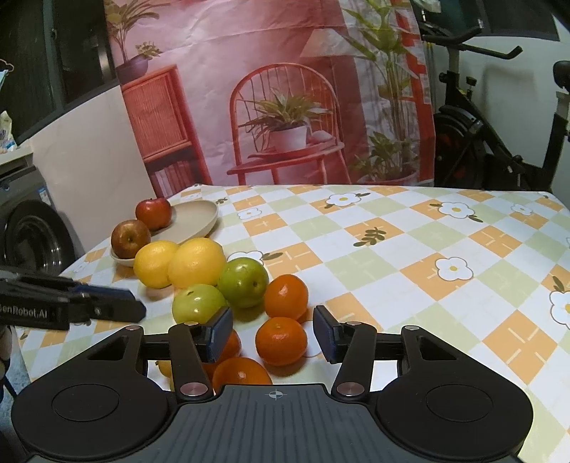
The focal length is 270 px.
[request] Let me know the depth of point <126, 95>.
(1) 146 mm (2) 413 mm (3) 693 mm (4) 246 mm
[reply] (3)
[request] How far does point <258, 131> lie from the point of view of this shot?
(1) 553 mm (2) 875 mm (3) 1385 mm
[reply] (2)
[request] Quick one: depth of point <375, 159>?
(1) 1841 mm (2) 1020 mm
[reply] (2)
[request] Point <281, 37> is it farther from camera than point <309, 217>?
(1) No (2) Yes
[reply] (2)
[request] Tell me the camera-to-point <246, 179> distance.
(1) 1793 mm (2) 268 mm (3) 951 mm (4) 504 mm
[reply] (3)
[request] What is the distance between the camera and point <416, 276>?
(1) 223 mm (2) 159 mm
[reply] (1)
